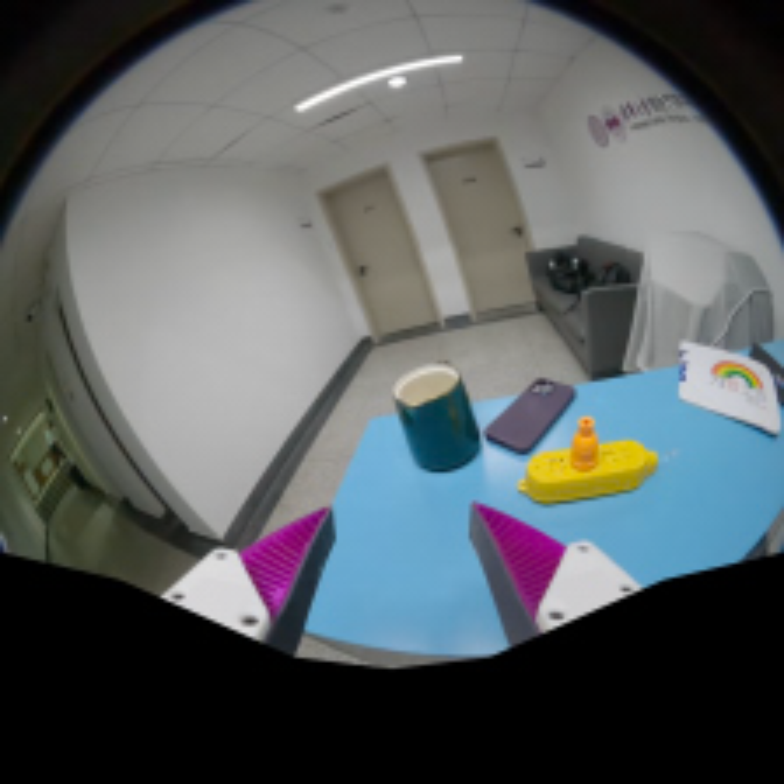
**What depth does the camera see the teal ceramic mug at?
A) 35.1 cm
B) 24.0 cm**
A

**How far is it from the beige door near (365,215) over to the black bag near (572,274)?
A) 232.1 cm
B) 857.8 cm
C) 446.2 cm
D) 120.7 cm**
A

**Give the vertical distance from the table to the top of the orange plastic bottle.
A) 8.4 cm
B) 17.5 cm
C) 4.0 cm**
A

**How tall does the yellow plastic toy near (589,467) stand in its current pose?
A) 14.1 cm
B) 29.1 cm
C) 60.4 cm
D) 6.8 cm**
D

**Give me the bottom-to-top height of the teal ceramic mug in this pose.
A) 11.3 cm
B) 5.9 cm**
A

